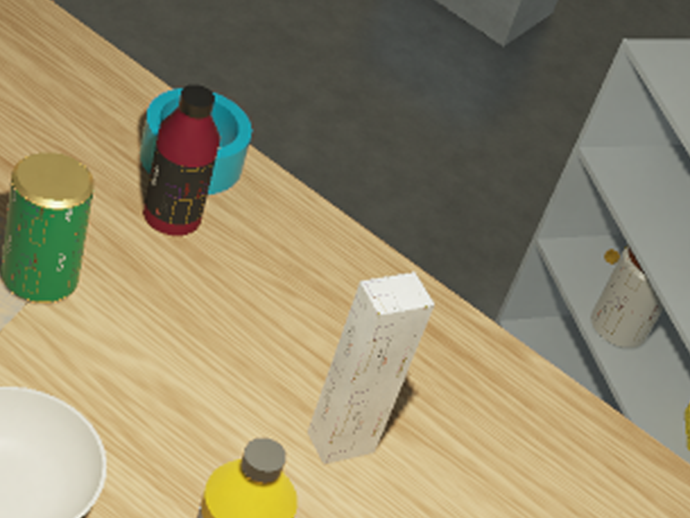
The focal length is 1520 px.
The real-world distance between the can at (46, 227) and the box at (369, 365) is approximately 0.29 m.
The distance from the camera to the box at (369, 365) comes out to 1.21 m.
From the viewpoint of this photo, the bowl at (5, 464) is 1.21 m away.
Taking depth into account, the spot at (311, 507) and the bottle at (182, 163) are 0.34 m apart.
The actual distance between the spot at (381, 344) and the bowl at (5, 464) is close to 0.31 m.
The range from the camera to the bottle at (182, 163) is 1.38 m.
Comparing how far the spot at (311, 507) and the spot at (630, 354) are from the camera, the nearer is the spot at (311, 507).
